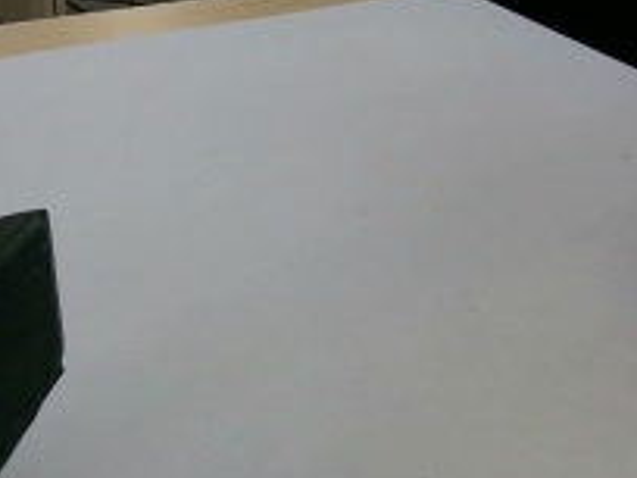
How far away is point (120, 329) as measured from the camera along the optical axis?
27.8 centimetres

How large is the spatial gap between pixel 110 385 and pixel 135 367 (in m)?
0.012

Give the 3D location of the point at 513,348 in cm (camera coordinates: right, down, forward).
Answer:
(8.6, 4.8, 30.4)

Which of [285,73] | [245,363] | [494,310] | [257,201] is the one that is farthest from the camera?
[285,73]

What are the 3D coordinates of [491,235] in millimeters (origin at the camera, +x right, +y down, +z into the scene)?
(93, -2, 367)

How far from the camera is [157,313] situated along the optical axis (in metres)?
0.288

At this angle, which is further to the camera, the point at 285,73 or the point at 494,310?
the point at 285,73

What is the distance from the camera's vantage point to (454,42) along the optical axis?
1.916ft

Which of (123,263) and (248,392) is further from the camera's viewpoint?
(123,263)

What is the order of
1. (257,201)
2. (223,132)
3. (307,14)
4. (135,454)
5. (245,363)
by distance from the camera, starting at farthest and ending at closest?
(307,14) > (223,132) > (257,201) > (245,363) > (135,454)

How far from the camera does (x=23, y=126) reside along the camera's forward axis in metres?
0.383

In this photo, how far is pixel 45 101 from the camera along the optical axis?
1.344 ft

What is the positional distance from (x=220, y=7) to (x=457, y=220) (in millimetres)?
374

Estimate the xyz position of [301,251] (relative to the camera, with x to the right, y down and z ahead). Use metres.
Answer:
(-0.009, 0.006, 0.334)

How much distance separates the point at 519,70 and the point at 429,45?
0.257ft

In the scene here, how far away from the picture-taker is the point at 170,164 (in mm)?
377

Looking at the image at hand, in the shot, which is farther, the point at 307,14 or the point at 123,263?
the point at 307,14

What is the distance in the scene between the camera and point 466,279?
336mm

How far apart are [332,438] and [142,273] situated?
4.51 inches

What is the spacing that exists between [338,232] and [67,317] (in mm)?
139

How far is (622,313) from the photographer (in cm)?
33.2

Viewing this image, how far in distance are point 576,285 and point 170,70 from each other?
299 millimetres

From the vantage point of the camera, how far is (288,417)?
0.847 feet
